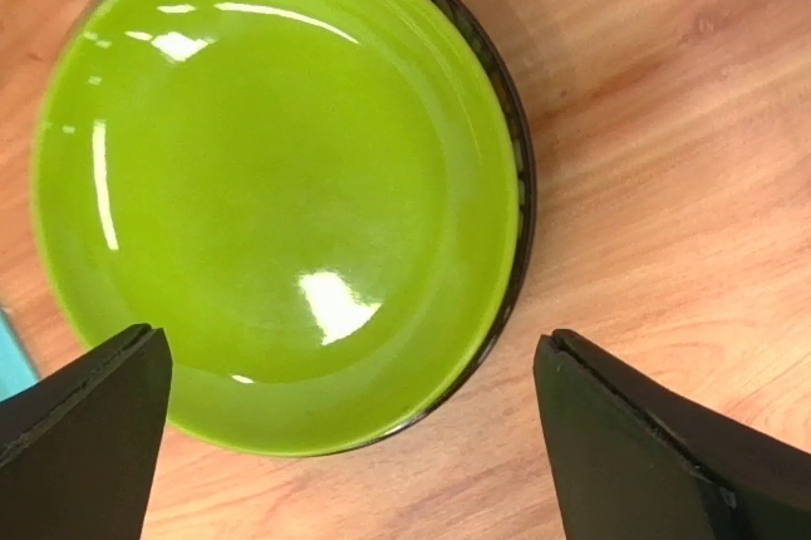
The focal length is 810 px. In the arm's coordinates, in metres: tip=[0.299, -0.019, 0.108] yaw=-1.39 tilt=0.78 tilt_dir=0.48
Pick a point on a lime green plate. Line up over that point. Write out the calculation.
Lime green plate: pixel (284, 196)
Going straight down, the gripper lands at: (436, 269)
Error right in the image: about -0.048 m
Error up in the image: about 0.020 m
Image right, in the arm's axes = (cos(yaw), sin(yaw)) = (cos(-1.39), sin(-1.39)) = (0.180, -0.984)
Image up, in the arm's axes = (-sin(yaw), cos(yaw)) = (0.984, 0.180)
Move = error right * image right + error up * image up = -0.048 * (0.180, -0.984) + 0.020 * (0.984, 0.180) = (0.011, 0.051) m
Goal = tip + move = (0.299, -0.019) + (0.011, 0.051) = (0.310, 0.032) m
Distance to move = sqrt(0.011^2 + 0.051^2) = 0.052 m
Already lined up (within 0.02 m)? 0.052 >= 0.02, so no
